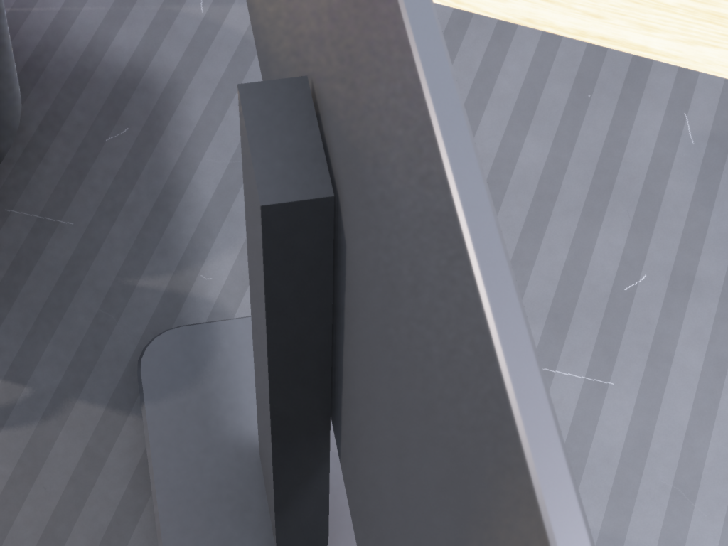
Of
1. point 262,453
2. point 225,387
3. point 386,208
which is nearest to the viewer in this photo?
point 386,208

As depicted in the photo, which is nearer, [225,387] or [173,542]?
[173,542]

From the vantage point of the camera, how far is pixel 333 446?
77.9 centimetres

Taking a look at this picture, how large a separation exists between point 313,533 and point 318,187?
0.835ft

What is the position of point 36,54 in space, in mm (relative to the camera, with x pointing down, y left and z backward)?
(-131, 195, -939)

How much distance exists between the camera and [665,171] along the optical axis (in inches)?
35.39

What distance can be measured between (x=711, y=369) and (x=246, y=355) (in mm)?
243

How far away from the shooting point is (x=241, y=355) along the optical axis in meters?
0.809

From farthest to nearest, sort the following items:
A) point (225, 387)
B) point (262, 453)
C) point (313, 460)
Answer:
point (225, 387)
point (262, 453)
point (313, 460)

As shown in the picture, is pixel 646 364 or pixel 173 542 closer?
pixel 173 542

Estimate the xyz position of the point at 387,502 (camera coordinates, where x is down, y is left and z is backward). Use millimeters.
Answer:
(75, -8, -513)

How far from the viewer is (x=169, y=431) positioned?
2.565 feet

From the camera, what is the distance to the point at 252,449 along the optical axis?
0.777 meters

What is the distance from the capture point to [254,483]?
76.6cm

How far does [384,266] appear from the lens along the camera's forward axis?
1.455 feet

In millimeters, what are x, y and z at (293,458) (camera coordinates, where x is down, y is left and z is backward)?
(79, 30, -672)

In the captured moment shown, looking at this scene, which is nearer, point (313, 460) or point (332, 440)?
point (313, 460)

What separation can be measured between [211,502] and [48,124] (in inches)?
10.56

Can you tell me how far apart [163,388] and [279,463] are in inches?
5.56

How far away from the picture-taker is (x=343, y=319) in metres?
0.565

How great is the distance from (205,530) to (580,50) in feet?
1.268

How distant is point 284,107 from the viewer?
0.550 m

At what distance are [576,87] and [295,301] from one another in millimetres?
408
